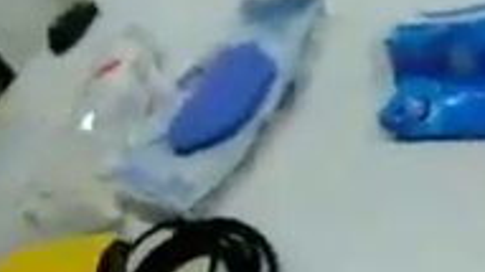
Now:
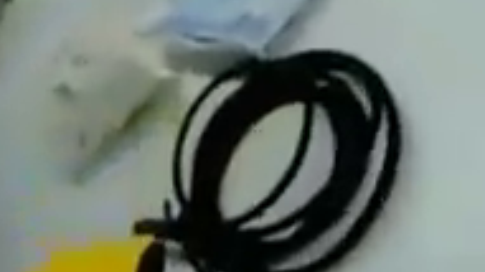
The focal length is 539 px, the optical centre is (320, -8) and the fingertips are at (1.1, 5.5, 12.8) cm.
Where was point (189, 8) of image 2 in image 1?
[139, 161]
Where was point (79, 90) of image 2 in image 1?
[43, 219]
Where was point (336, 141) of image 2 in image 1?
out of view
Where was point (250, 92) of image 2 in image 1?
[173, 244]
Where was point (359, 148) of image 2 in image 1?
out of view
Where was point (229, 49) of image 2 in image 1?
[164, 206]
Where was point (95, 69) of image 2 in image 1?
[57, 205]
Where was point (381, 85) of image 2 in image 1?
[269, 252]
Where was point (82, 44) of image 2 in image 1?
[48, 182]
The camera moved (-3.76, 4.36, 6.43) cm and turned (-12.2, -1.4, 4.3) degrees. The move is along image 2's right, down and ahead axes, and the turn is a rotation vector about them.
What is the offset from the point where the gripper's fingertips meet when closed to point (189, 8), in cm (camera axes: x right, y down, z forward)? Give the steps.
Same point in image 1: (139, 161)
Lens distortion: too large to triangulate
Depth ≈ 33.4 cm
Right of the camera ≈ -8.3 cm
Down from the camera ≈ 1.0 cm
From the fingertips = (right, down, depth) - fingertips = (-8.3, 1.0, 33.4) - (1.1, 5.5, 12.8) = (-9.4, -4.5, 20.6) cm
Between the fingers? no
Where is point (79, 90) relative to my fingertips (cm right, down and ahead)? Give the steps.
Same point in image 1: (43, 219)
Lens distortion: too large to triangulate
Depth ≈ 27.3 cm
Right of the camera ≈ -13.3 cm
Down from the camera ≈ 5.4 cm
From the fingertips = (right, down, depth) - fingertips = (-13.3, 5.4, 27.3) - (1.1, 5.5, 12.8) = (-14.4, -0.1, 14.5) cm
Between the fingers? no
